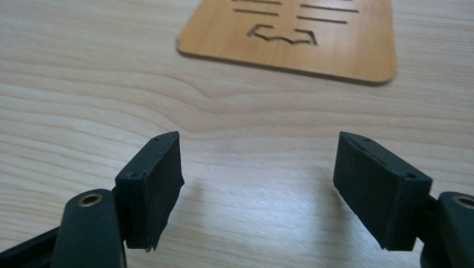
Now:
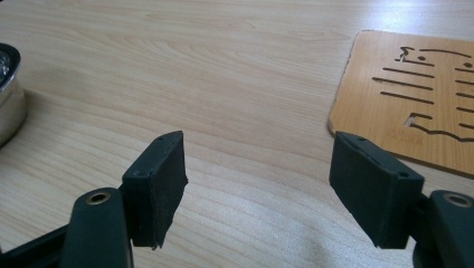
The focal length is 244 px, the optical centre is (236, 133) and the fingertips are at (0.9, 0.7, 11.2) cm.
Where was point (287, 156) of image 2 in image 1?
[132, 76]
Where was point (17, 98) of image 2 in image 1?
out of view
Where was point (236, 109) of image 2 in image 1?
[90, 40]
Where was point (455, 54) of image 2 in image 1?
out of view
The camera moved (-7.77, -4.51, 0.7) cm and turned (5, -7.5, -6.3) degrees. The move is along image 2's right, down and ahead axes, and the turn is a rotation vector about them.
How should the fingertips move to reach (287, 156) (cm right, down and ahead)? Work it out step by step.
Same point in image 1: (132, 76)
Lens distortion: small
With the camera's turn undone = (132, 76) rotated by (-5, 7.5, 6.3) degrees = (175, 91)
Parallax in x = 175 − 287 = -112 px
Pixels from centre = 175 − 236 = -61 px
Depth = (focal length × move right − pixels from centre × move ahead) / parallax = (244 × (-7.77) − (-61) × 0.7) / (-112) = (-1895.88 − (-42.7)) / (-112) = -1853.18 / (-112) = 16.5 cm
Right of the camera = (x − centre x) × depth / focal length = (287 − 236) × 16.5 / 244 = 3.4 cm
Down from the camera = (y − centre y) × depth / focal length = (156 − 133) × 16.5 / 244 = 1.6 cm
Offset = (right, down, depth) − fingertips = (3.4, 1.6, 16.5) − (0.9, 0.7, 11.2) = (2.5, 0.9, 5.3) cm
Between the fingers? no
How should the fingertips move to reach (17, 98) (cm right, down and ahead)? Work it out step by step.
Same point in image 1: out of view, so can't triangulate
Depth ≈ 19.9 cm
Right of the camera ≈ -18.1 cm
Down from the camera ≈ -2.9 cm
Offset = (right, down, depth) − fingertips = (-18.1, -2.9, 19.9) − (0.9, 0.7, 11.2) = (-19.0, -3.6, 8.7) cm
Between the fingers? no
